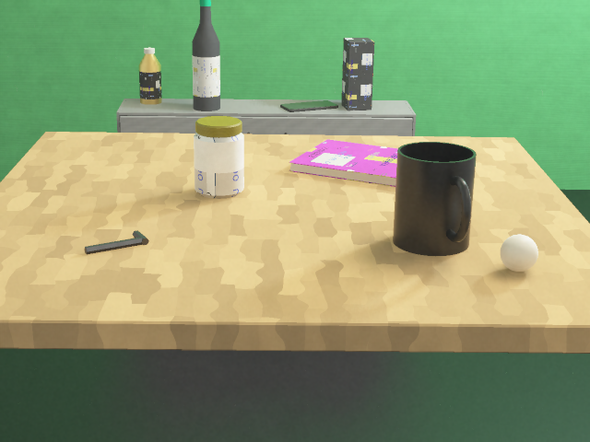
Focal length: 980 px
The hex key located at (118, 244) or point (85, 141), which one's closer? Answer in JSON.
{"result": "hex key located at (118, 244)"}
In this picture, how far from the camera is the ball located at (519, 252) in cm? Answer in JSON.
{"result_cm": 103}
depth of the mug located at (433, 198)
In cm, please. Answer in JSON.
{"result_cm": 107}
